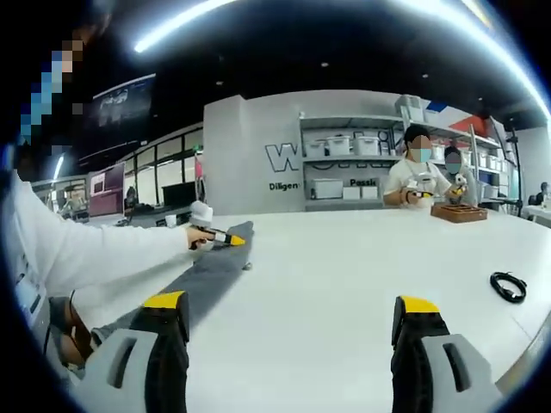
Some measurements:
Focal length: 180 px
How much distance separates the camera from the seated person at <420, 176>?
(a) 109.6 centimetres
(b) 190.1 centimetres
a
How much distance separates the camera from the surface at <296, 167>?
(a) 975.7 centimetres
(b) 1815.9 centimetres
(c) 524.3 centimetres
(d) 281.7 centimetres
d
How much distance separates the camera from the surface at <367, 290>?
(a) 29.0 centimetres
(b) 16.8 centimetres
a
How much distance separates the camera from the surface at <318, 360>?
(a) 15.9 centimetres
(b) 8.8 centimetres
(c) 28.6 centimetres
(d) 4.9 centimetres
a
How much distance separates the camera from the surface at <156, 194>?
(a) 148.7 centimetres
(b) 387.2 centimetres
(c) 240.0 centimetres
b
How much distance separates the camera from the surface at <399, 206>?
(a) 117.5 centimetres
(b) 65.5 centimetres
a
